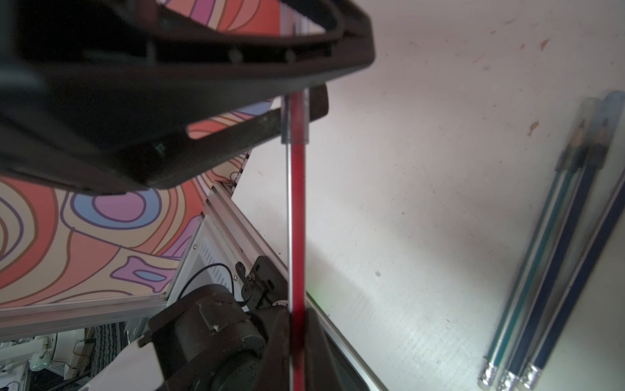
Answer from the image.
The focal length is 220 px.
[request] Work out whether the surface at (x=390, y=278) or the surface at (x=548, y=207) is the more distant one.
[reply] The surface at (x=390, y=278).
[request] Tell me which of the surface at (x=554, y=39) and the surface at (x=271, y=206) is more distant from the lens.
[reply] The surface at (x=271, y=206).
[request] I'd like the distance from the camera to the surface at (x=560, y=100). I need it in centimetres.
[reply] 17.6 centimetres.
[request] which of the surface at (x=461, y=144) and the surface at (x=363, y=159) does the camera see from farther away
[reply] The surface at (x=363, y=159).
